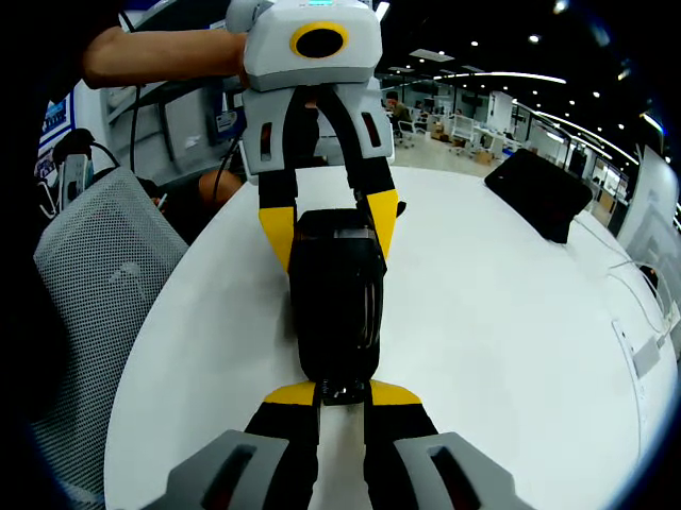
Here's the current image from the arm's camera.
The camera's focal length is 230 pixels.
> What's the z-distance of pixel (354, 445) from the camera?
about 10.1 cm
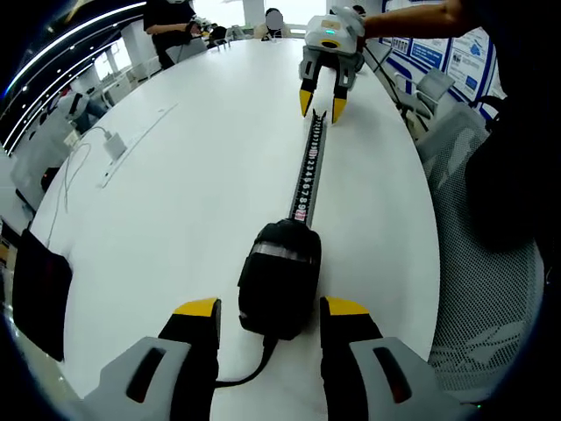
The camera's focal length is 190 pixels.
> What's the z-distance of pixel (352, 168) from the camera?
about 24.3 cm
